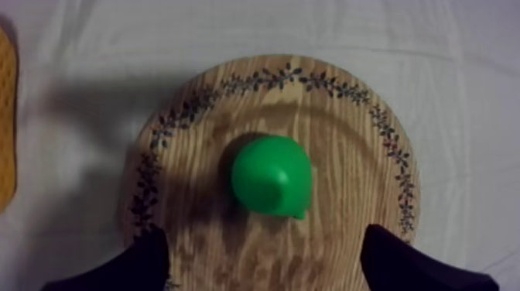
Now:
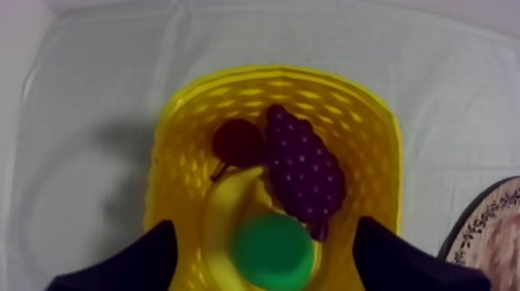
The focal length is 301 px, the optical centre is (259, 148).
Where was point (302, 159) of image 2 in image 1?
out of view
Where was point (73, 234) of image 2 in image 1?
out of view
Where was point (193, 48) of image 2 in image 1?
out of view
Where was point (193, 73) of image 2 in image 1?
out of view
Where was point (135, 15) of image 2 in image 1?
out of view
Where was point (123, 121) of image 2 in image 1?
out of view
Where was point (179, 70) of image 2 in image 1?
out of view
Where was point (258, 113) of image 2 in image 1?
out of view
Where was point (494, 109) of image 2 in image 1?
out of view
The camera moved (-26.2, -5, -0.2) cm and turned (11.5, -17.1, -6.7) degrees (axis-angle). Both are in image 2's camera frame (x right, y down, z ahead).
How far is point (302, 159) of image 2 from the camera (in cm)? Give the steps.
Match in image 1: out of view, so can't triangulate
Depth by eye ~ 28.7 cm
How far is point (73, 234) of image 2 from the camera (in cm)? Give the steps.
Match in image 1: out of view, so can't triangulate
Depth by eye ~ 34.0 cm
